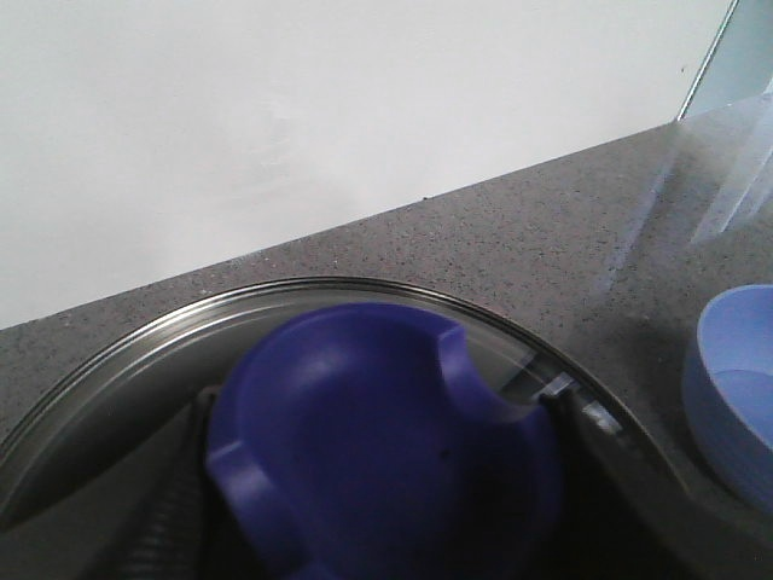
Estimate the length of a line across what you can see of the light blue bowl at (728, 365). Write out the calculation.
Physical span: about 10.5 cm
Edge pixels: (727, 291), (727, 485)
Span in pixels = 485 - 291 = 194 px
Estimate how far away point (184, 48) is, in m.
0.30
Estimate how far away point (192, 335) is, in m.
0.18
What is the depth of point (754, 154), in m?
0.64
